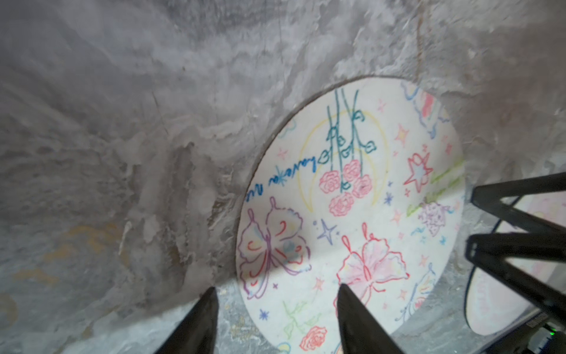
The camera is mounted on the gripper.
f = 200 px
- State the distance between the gripper fingertips and the cream round butterfly coaster seen at 354,199.
- Roughly 63 mm
